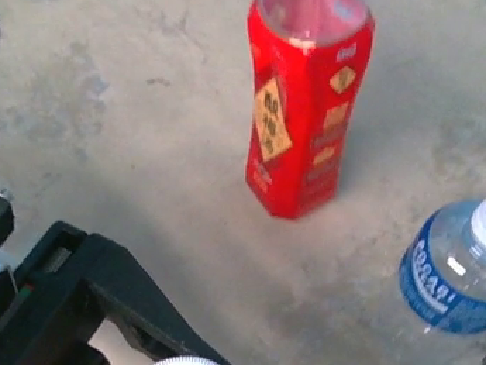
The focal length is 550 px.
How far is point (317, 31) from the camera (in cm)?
27.8
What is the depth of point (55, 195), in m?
0.46
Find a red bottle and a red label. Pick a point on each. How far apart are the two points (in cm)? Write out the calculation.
Red bottle: pixel (309, 19), depth: about 27.6 cm
Red label: pixel (306, 85), depth: about 29.8 cm
Difference across the image: about 2.7 cm
Depth difference = 29.8 - 27.6 = 2.2 cm
Distance = sqrt(difference across the image^2 + depth difference^2) = sqrt(2.7^2 + 2.2^2) = 3.5 cm
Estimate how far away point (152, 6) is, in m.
0.55
